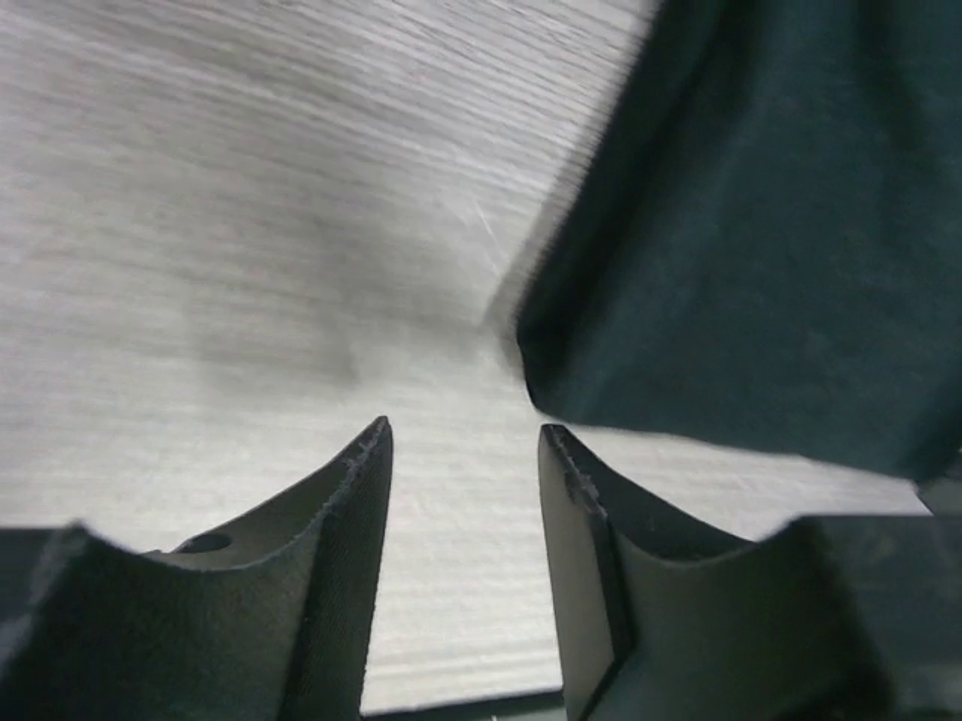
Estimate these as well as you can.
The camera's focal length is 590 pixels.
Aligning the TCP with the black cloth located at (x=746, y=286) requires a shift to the right.
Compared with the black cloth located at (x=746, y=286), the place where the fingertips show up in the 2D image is lower.
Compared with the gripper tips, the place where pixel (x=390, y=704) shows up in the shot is lower.
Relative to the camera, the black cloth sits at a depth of 17.3 centimetres.
